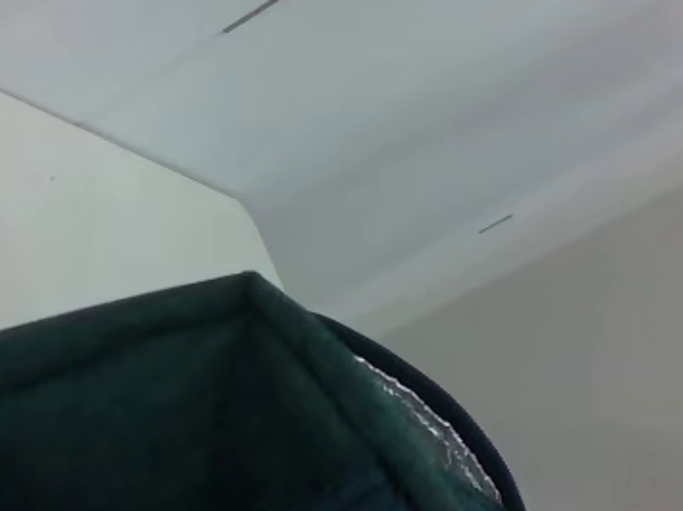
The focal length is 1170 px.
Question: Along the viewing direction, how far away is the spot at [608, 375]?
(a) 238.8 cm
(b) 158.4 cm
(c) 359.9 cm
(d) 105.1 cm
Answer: b

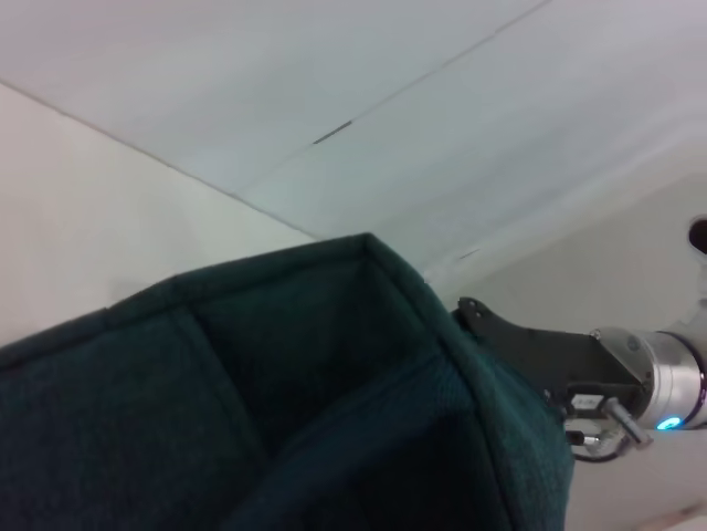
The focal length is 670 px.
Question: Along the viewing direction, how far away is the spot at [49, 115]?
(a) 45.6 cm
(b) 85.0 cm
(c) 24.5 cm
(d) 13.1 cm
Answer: a

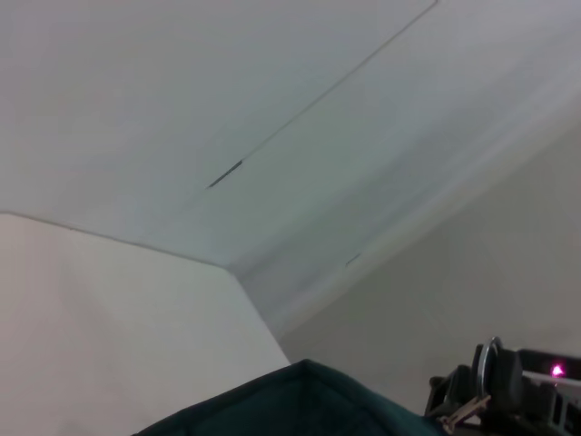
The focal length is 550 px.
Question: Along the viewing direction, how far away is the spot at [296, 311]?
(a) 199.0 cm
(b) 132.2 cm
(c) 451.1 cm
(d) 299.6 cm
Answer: b

